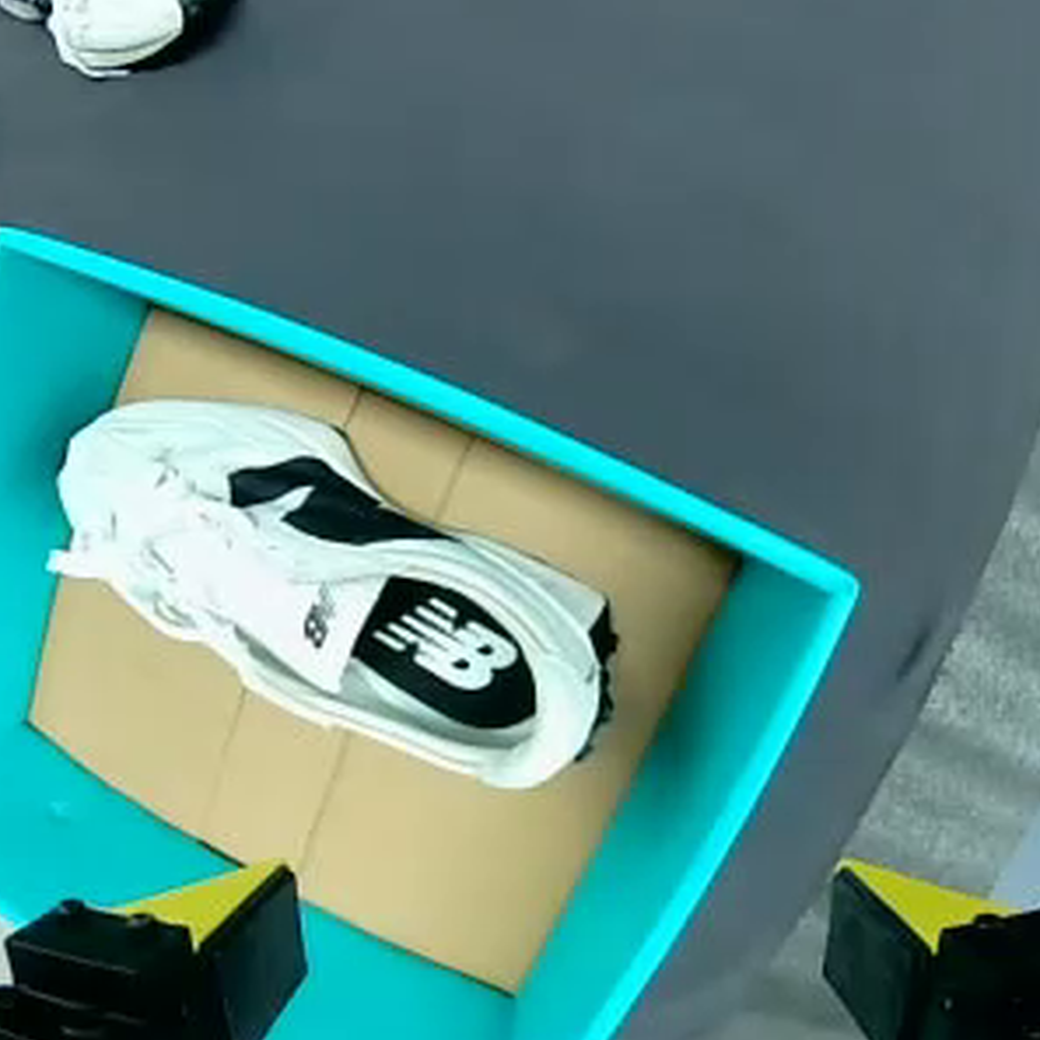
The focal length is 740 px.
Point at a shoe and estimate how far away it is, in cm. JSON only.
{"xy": [236, 523], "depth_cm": 26.7}
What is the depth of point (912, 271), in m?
0.343
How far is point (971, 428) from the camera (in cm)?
35.3
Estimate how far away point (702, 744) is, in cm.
29.4
